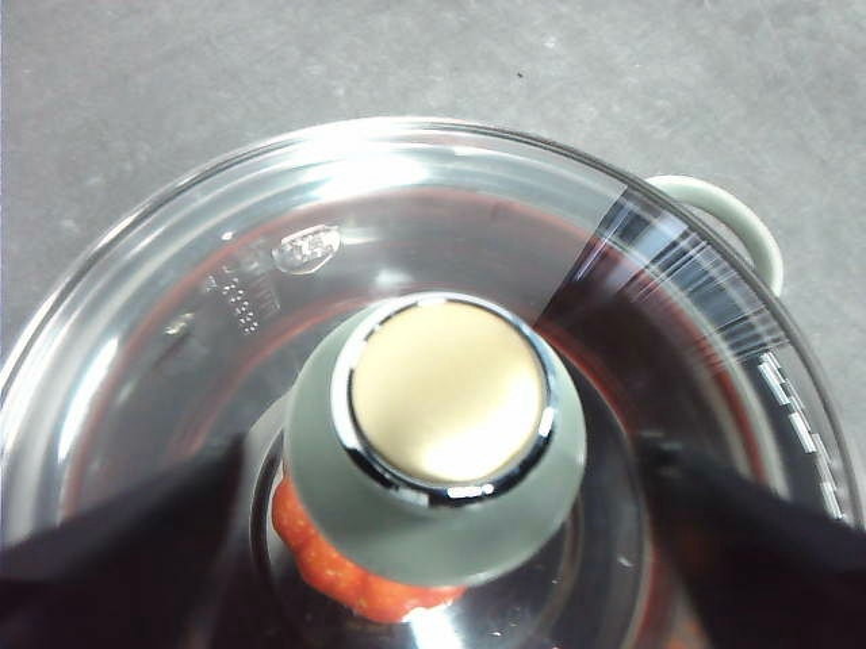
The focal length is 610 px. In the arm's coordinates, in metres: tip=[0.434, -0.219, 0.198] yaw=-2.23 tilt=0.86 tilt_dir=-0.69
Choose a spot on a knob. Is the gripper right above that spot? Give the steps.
Knob: at (447, 433)
Spot straight below the gripper: (442, 449)
Error right in the image ≈ 0.001 m
Error up in the image ≈ -0.001 m
Image right, in the arm's axes = (cos(yaw), sin(yaw)) = (cos(-2.23), sin(-2.23)) = (-0.612, -0.790)
Image up, in the arm's axes = (-sin(yaw), cos(yaw)) = (0.790, -0.612)
Move = error right · image right + error up · image up = 0.001 · (-0.612, -0.790) + (-0.001) · (0.790, -0.612) = (-0.001, 0.000) m
New position = tip + move = (0.434, -0.219) + (-0.001, 0.000) = (0.433, -0.219) m
Length of the move = √((-0.001)² + 0.000²) = 0.001 m
Lined up (within 0.02 m)? 0.001 < 0.02, so yes
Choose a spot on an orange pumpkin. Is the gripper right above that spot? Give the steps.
Orange pumpkin: at (345, 579)
Spot straight below the gripper: (442, 449)
Error right in the image ≈ -0.011 m
Error up in the image ≈ -0.034 m
Image right, in the arm's axes = (cos(yaw), sin(yaw)) = (cos(-2.23), sin(-2.23)) = (-0.612, -0.790)
Image up, in the arm's axes = (-sin(yaw), cos(yaw)) = (0.790, -0.612)
Move = error right · image right + error up · image up = -0.011 · (-0.612, -0.790) + (-0.034) · (0.790, -0.612) = (-0.020, 0.029) m
New position = tip + move = (0.434, -0.219) + (-0.020, 0.029) = (0.414, -0.190) m
Length of the move = √((-0.020)² + 0.029²) = 0.035 m
Lined up (within 0.02 m)? 0.035 ≥ 0.02, so no
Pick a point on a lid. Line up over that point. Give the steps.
Lid: at (204, 298)
Spot straight below the gripper: (442, 449)
Error right in the image ≈ -0.076 m
Error up in the image ≈ 0.065 m
Image right, in the arm's axes = (cos(yaw), sin(yaw)) = (cos(-2.23), sin(-2.23)) = (-0.612, -0.790)
Image up, in the arm's axes = (-sin(yaw), cos(yaw)) = (0.790, -0.612)
Move = error right · image right + error up · image up = -0.076 · (-0.612, -0.790) + 0.065 · (0.790, -0.612) = (0.098, 0.020) m
New position = tip + move = (0.434, -0.219) + (0.098, 0.020) = (0.532, -0.199) m
Length of the move = √(0.098² + 0.020²) = 0.100 m
Already lined up (within 0.02 m)? 0.100 ≥ 0.02, so no
